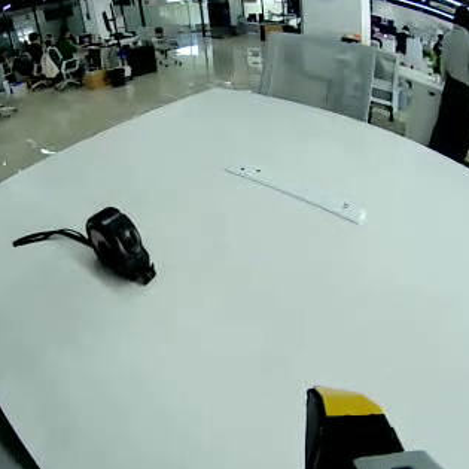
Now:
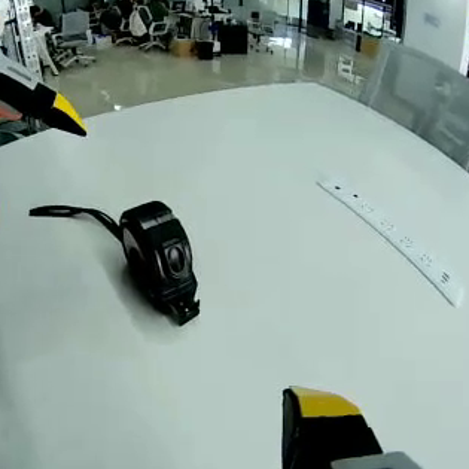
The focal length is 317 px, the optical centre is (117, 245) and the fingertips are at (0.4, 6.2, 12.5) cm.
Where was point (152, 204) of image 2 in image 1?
[106, 209]
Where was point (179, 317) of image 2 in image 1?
[143, 280]
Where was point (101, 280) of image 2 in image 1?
[81, 273]
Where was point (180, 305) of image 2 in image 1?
[142, 271]
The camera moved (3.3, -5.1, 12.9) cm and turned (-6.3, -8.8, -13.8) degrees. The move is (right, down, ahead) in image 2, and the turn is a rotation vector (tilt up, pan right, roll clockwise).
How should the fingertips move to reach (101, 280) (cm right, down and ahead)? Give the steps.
Same point in image 1: (81, 273)
Lens distortion: small
Corrected for the turn = (81, 273) rotated by (6.3, 8.8, 13.8) degrees = (128, 235)
Disparity in y = 235 − 280 = -45 px
Pixels from centre = 235 − 245 = -10 px
Depth = (focal length × move down − pixels from centre × move ahead) / disparity = (317 × (-5.1) − (-10) × 12.9) / (-45) = (-1616.7 − (-129)) / (-45) = -1487.7 / (-45) = 33.1 cm
Right of the camera = (x − centre x) × depth / focal length = (101 − 117) × 33.1 / 317 = -1.7 cm
Down from the camera = (y − centre y) × depth / focal length = (280 − 245) × 33.1 / 317 = 3.7 cm
From the fingertips = (right, down, depth) − fingertips = (-1.7, 3.7, 33.1) − (0.4, 6.2, 12.5) = (-2.1, -2.5, 20.6) cm
Between the fingers? no
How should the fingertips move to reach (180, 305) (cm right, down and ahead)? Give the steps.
Same point in image 1: (142, 271)
Lens distortion: small
Corrected for the turn = (142, 271) rotated by (6.3, 8.8, 13.8) degrees = (188, 248)
Disparity in y = 248 − 305 = -57 px
Pixels from centre = 248 − 245 = 3 px
Depth = (focal length × move down − pixels from centre × move ahead) / disparity = (317 × (-5.1) − 3 × 12.9) / (-57) = (-1616.7 − 38.7) / (-57) = -1655.4 / (-57) = 29.0 cm
Right of the camera ≈ 6.0 cm
Down from the camera ≈ 5.7 cm
From the fingertips = (right, down, depth) − fingertips = (6.0, 5.7, 29.0) − (0.4, 6.2, 12.5) = (5.6, -0.5, 16.5) cm
Between the fingers? no
